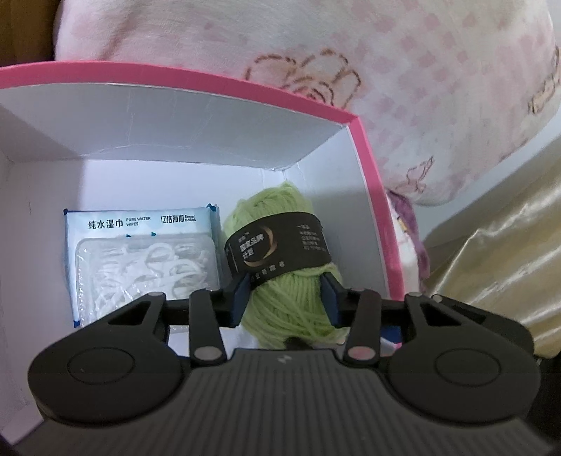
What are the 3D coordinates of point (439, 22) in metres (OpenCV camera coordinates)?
(0.118, -0.148, 0.126)

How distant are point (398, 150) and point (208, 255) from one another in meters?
0.229

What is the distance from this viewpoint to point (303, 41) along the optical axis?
5.55 inches

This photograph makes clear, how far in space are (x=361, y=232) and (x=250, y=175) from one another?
11.9cm

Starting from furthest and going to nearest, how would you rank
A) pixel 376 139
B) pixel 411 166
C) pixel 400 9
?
1. pixel 411 166
2. pixel 376 139
3. pixel 400 9

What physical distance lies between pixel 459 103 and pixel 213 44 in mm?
239

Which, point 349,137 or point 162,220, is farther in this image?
point 349,137

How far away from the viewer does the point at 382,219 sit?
0.179 m

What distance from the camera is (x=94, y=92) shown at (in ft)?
0.355

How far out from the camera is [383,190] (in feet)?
0.589

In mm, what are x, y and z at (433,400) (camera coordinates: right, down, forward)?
(33, 40, 39)

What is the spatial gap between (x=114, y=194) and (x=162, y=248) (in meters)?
0.080

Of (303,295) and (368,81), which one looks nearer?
(303,295)

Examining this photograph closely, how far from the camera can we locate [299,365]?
5.7 centimetres

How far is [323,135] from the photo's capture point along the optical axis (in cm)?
21.1

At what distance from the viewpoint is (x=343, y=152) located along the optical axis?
8.10 inches

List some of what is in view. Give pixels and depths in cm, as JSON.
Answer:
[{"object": "pink-rimmed white box", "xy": [217, 84], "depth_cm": 13.6}, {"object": "pink-and-white flowered blanket", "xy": [386, 70], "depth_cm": 17.3}, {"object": "light green yarn ball", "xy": [291, 302], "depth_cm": 13.2}]

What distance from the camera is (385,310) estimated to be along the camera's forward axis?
90 mm
